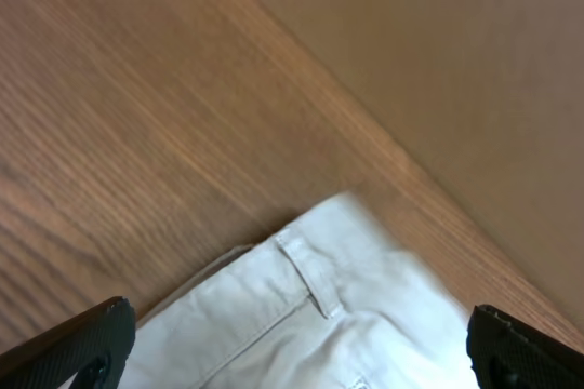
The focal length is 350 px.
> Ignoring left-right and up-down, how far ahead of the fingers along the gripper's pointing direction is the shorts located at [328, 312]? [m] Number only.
0.11
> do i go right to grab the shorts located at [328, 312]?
Yes
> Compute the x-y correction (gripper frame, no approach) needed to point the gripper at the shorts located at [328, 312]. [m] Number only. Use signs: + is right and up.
(0.02, -0.10)
